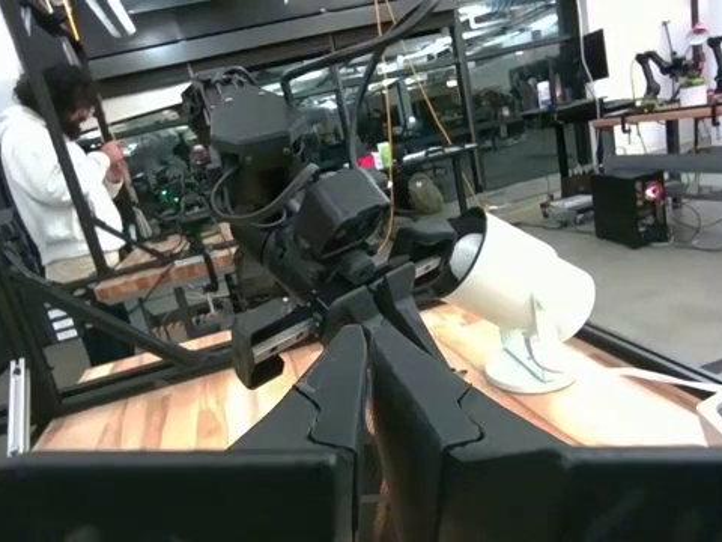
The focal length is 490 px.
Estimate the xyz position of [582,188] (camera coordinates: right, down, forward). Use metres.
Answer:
(1.881, -0.701, 4.291)

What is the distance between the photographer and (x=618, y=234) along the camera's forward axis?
3.444m

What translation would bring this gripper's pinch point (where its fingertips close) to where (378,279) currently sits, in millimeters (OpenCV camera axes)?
(8, -12, 225)

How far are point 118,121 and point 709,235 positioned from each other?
4774 millimetres

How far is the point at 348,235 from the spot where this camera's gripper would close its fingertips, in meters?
0.209

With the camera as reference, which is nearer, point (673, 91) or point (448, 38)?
point (673, 91)

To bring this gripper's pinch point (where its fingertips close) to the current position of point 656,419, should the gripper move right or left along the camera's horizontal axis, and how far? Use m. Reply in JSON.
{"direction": "right", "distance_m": 0.267}

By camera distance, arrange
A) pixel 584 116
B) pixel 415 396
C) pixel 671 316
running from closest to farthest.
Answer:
pixel 415 396 < pixel 671 316 < pixel 584 116

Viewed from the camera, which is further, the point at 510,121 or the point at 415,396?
the point at 510,121

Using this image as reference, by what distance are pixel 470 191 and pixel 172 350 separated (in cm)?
449.0

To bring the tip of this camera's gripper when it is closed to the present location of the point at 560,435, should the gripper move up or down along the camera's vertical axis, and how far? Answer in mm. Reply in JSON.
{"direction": "down", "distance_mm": 135}

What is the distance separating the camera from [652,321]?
235.9 cm

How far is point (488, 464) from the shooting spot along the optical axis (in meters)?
0.055

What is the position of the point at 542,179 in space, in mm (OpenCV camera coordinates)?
(1779, -902, 4954)

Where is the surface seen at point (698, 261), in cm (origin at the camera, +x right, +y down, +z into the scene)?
(193.5, -5.7, 293.0)

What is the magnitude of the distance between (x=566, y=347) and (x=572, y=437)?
0.586 ft

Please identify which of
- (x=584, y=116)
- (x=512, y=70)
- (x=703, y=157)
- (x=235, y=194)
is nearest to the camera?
(x=235, y=194)

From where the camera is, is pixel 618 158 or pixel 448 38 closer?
pixel 618 158

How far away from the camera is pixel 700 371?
0.491m

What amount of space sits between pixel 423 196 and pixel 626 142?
5.383 feet

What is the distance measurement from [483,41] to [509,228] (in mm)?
4750

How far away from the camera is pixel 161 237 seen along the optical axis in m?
2.159

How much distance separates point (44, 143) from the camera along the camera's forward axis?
67.91 inches

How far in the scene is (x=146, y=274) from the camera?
1.673 metres

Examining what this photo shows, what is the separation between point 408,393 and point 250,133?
262mm

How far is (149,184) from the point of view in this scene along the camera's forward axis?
2.022 metres

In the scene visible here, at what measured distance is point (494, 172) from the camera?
193.21 inches
